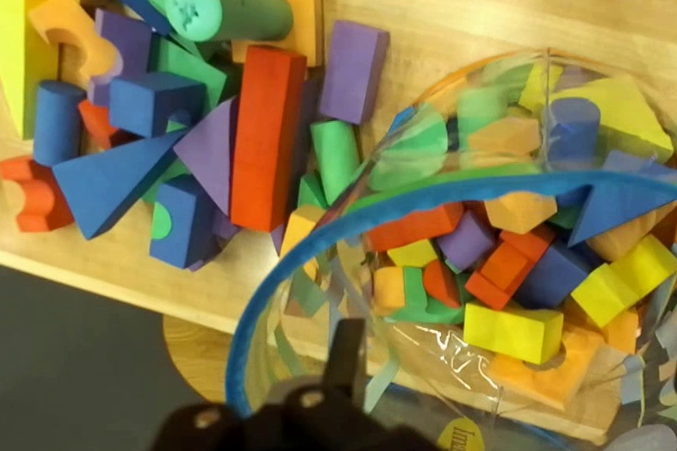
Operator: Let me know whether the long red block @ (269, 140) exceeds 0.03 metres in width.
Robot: yep
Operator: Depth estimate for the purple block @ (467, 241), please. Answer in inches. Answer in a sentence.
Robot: Along the camera's viewing axis, the purple block @ (467, 241) is 18.3 inches out.
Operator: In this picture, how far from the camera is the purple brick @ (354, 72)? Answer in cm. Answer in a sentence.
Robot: Seen from the camera, the purple brick @ (354, 72) lies at a depth of 47.0 centimetres.
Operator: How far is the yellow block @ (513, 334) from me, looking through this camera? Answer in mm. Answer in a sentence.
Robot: The range from the camera to the yellow block @ (513, 334) is 478 millimetres.
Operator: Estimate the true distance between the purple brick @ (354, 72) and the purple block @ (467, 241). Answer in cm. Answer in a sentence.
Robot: Going straight from the purple brick @ (354, 72) to the purple block @ (467, 241) covers 16.7 centimetres.
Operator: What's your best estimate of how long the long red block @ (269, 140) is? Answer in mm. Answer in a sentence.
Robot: End to end, the long red block @ (269, 140) spans about 150 millimetres.
